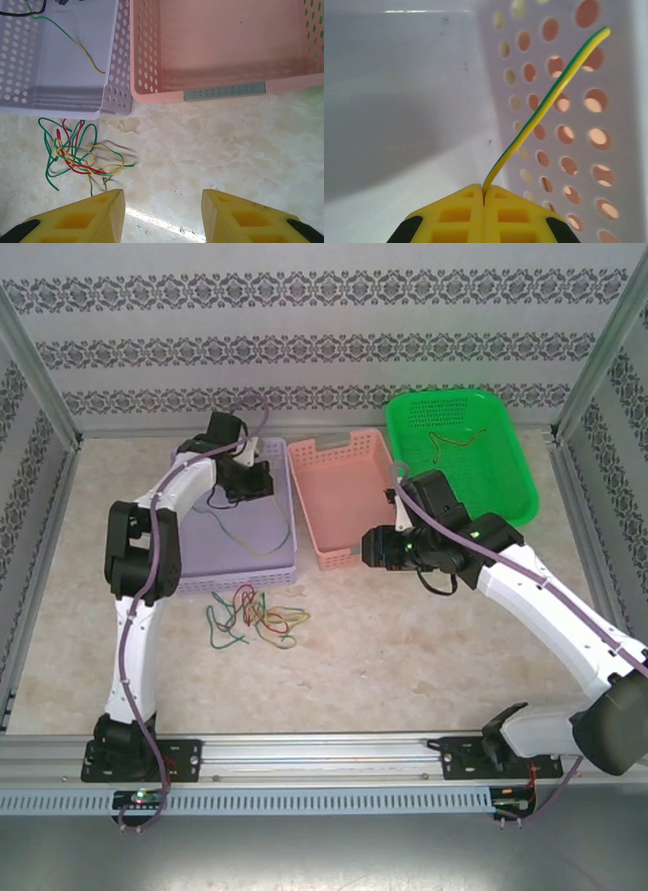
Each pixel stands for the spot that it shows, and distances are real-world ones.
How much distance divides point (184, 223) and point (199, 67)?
22.6cm

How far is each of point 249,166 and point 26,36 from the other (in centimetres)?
46.5

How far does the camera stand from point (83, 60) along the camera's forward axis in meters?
0.378

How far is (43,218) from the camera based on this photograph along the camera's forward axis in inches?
2.58

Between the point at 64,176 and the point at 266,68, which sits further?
the point at 64,176

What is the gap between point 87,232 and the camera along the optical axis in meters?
0.059

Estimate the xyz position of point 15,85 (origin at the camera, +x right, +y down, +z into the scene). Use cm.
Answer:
(-28.0, -7.3, 37.6)

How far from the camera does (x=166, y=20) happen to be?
0.320 m

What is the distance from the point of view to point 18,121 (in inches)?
16.89

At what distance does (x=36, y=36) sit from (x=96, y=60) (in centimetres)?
15.8

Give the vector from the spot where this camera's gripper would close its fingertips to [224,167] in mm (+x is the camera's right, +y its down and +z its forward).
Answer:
(84, 24, 177)

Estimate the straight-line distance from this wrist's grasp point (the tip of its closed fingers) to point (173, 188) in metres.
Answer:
0.208

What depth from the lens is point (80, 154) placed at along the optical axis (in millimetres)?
358

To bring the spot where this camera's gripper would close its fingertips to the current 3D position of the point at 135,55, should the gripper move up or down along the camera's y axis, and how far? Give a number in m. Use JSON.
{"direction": "up", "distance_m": 0.119}

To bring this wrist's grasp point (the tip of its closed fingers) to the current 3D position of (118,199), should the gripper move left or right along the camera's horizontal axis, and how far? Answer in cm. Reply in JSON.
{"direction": "left", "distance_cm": 1.9}

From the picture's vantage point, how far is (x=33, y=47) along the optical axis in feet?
1.322

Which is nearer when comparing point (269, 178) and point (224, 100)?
point (269, 178)

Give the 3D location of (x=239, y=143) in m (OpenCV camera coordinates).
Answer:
(0.103, 0.027, 0.266)

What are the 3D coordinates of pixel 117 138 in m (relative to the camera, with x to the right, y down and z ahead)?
(-0.074, 0.025, 0.334)

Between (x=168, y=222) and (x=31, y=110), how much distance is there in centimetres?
26.4

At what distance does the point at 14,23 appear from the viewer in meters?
0.369

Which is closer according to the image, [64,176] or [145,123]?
[145,123]

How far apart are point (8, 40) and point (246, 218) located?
46.6cm

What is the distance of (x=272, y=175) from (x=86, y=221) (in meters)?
0.245

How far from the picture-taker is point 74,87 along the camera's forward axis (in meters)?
0.380

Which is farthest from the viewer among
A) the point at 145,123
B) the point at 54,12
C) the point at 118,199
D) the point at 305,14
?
the point at 54,12

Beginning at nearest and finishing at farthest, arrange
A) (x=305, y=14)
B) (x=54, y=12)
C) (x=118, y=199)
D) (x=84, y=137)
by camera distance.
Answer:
(x=118, y=199) → (x=305, y=14) → (x=84, y=137) → (x=54, y=12)
